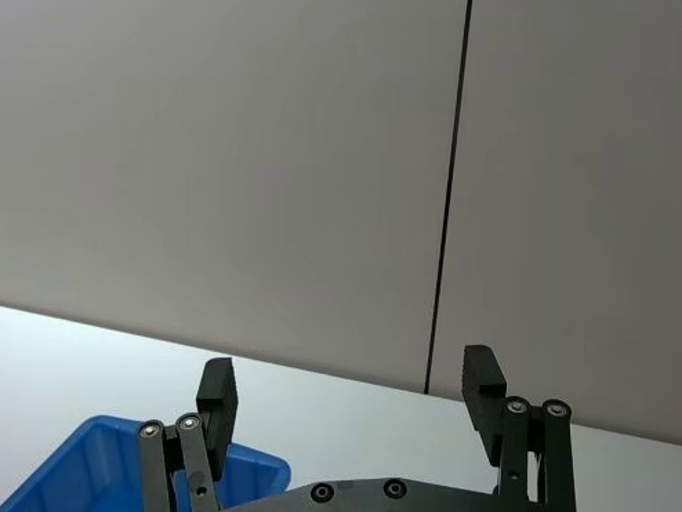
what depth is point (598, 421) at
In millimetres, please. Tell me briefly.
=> Close to 559 mm.
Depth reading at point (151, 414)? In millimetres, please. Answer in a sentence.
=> Its depth is about 553 mm.
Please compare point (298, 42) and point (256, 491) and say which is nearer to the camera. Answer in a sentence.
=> Point (256, 491) sits closer.
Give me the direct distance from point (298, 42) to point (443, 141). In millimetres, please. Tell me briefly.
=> Roughly 160 mm.
